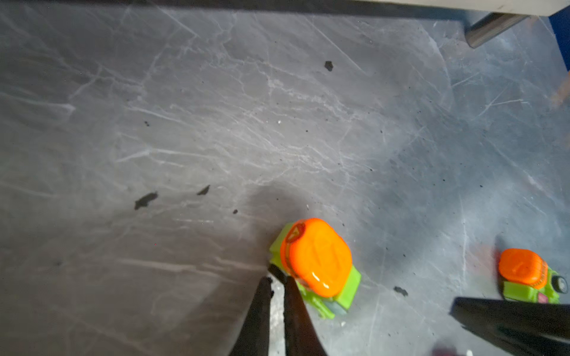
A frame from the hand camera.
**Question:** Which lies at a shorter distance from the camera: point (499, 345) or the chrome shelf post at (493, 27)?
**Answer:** In this photo, of point (499, 345) and the chrome shelf post at (493, 27), the one closer to the camera is point (499, 345).

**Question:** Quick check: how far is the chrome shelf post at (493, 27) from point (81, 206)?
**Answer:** Straight-line distance, the chrome shelf post at (493, 27) to point (81, 206): 371mm.

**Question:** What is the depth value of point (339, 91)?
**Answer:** Point (339, 91) has a depth from the camera of 147mm.

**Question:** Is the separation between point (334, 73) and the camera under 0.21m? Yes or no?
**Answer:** Yes.

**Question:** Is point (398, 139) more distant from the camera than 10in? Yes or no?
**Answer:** No.

